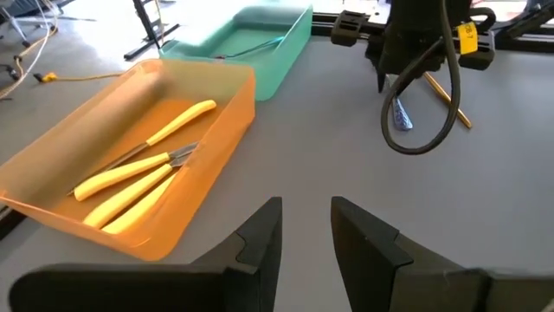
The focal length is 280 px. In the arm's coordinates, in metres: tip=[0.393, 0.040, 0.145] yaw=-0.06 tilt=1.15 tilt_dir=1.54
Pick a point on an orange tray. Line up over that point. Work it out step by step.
Orange tray: at (162, 86)
Where the gripper would land: below the image
Gap right in the image: about -0.205 m
Gap up in the image: about 0.327 m
Image right, in the arm's axes = (cos(yaw), sin(yaw)) = (cos(-0.06), sin(-0.06)) = (0.998, -0.060)
Image up, in the arm's axes = (-sin(yaw), cos(yaw)) = (0.060, 0.998)
Move = gap right * image right + gap up * image up = -0.205 * (0.998, -0.060) + 0.327 * (0.060, 0.998) = (-0.185, 0.339) m
Goal = tip + move = (0.393, 0.040) + (-0.185, 0.339) = (0.208, 0.379) m
Length of the move = sqrt((-0.185)^2 + 0.339^2) = 0.386 m
Lined up already (within 0.02 m)? 0.386 >= 0.02, so no
